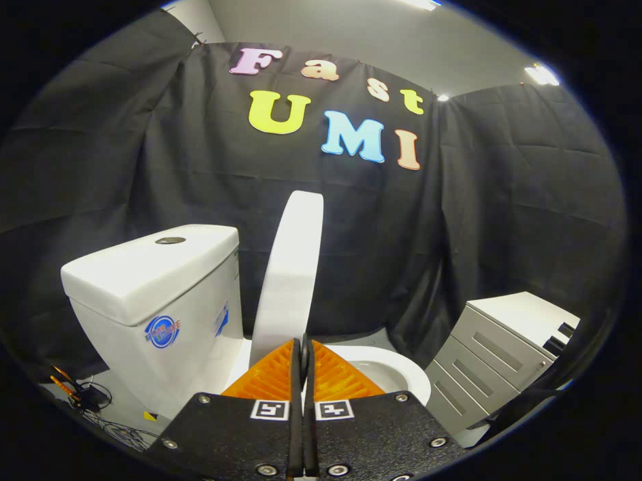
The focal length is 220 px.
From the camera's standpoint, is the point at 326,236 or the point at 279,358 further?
the point at 326,236

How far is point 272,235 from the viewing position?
3.112 feet

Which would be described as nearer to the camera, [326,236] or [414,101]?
[326,236]

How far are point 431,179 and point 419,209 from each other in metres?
0.243

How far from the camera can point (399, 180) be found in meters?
1.132

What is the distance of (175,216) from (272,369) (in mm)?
943

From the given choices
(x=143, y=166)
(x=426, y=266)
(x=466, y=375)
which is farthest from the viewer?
(x=426, y=266)

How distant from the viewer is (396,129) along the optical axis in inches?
44.57

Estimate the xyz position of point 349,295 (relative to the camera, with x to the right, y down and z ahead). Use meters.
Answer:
(0.146, 0.316, 1.083)

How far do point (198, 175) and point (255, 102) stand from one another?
1.731 ft

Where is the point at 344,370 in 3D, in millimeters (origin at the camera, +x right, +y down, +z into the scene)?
(14, 79, 99)

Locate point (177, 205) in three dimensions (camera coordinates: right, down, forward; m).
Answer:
(-0.609, -0.182, 0.802)

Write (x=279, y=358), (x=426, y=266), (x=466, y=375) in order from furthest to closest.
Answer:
(x=426, y=266) > (x=466, y=375) > (x=279, y=358)

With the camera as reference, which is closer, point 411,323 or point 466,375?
point 466,375

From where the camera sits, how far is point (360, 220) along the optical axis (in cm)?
106.5

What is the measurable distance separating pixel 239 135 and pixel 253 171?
0.229m

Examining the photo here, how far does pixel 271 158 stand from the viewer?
92.7 centimetres

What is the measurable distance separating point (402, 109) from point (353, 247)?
3.635ft

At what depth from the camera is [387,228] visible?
3.676 feet

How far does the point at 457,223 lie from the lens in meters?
1.028

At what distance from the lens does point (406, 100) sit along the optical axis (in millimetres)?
1181

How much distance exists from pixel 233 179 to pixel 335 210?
484 mm

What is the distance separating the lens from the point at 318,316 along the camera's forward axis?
1.045 metres
